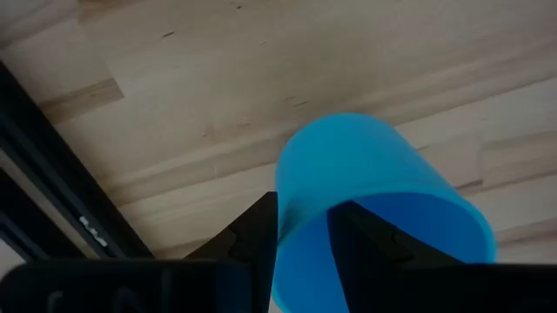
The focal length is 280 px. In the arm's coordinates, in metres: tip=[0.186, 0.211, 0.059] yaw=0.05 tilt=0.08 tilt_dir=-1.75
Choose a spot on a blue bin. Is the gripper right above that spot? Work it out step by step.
Blue bin: pixel (349, 160)
Spot straight below the gripper: (301, 163)
Gap right in the picture ≈ 0.017 m
Gap up in the picture ≈ 0.016 m
Picture right, in the arm's axes = (cos(yaw), sin(yaw)) = (cos(0.05), sin(0.05)) = (0.999, 0.050)
Picture up, in the arm's axes = (-sin(yaw), cos(yaw)) = (-0.050, 0.999)
Move = gap right × picture right + gap up × picture up = 0.017 × (0.999, 0.050) + 0.016 × (-0.050, 0.999) = (0.016, 0.017) m
Target = tip + move = (0.186, 0.211) + (0.016, 0.017) = (0.202, 0.228) m
Length of the move = √(0.016² + 0.017²) = 0.023 m
Lined up (within 0.02 m)? 0.023 ≥ 0.02, so no
